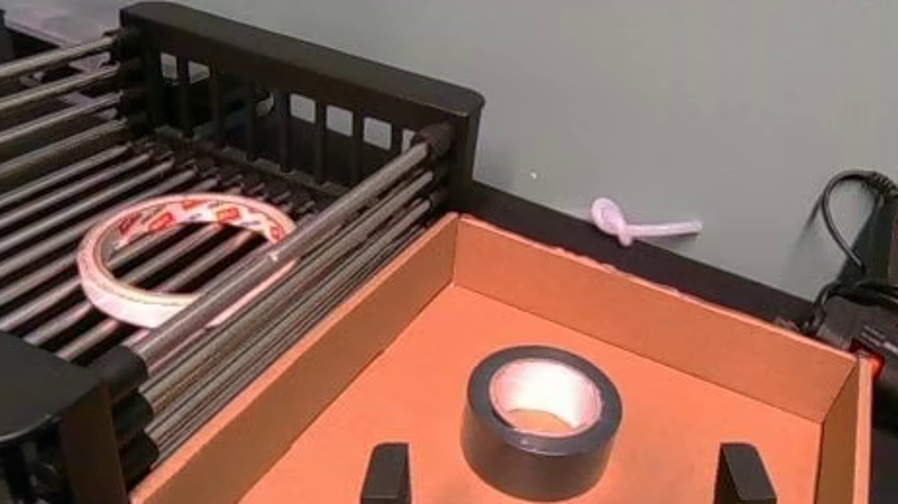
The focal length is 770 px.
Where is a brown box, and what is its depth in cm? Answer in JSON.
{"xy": [703, 373], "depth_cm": 35.4}
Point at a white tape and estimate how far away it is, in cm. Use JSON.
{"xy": [134, 305], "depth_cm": 30.5}
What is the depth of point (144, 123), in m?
0.438
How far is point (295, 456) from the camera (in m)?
0.282
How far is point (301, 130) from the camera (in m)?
0.476
